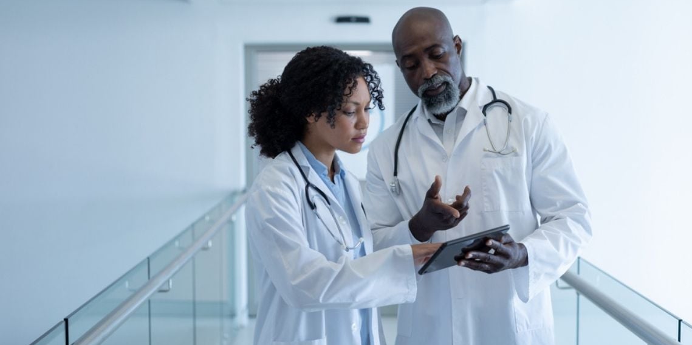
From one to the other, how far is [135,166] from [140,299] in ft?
7.64

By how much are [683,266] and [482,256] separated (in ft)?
13.6

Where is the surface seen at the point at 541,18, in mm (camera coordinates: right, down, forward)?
(1547, -1219, 4937)

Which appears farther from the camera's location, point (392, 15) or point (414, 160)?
point (392, 15)

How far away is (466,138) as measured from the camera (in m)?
1.92

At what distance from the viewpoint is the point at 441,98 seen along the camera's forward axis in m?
1.94

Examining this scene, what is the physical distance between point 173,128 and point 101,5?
1.17 m

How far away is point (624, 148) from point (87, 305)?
4.34 meters

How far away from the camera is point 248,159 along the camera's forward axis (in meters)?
5.30

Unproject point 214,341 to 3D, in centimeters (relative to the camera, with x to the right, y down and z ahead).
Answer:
(-80, 103, 380)

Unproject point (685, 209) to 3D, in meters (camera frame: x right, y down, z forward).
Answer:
(2.66, 0.29, 4.88)

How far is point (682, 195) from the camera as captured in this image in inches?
192

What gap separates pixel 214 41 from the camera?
507 centimetres

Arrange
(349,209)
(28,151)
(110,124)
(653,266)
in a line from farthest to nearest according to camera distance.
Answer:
(653,266), (110,124), (28,151), (349,209)

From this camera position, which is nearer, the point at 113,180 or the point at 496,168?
the point at 496,168

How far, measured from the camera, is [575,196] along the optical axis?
1821 millimetres

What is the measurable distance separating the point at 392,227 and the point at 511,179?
384 millimetres

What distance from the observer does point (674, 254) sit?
4910 millimetres

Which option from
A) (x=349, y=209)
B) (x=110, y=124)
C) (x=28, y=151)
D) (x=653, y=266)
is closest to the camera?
(x=349, y=209)

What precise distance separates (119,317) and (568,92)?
4.12 m

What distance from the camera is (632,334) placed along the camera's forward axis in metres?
1.85

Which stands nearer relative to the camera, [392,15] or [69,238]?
[69,238]

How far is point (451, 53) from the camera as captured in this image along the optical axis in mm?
1993
